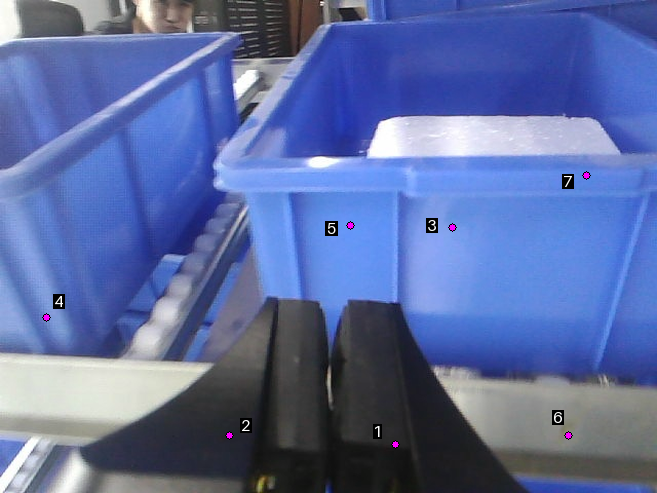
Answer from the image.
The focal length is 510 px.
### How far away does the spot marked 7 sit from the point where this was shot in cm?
27.2cm.

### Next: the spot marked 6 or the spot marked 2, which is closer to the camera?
The spot marked 2.

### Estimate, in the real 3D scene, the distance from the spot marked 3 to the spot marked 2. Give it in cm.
26.6cm.

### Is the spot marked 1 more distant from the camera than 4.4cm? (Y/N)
Y.

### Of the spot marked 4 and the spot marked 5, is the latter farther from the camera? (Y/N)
N.

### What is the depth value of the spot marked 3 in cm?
31.3cm.

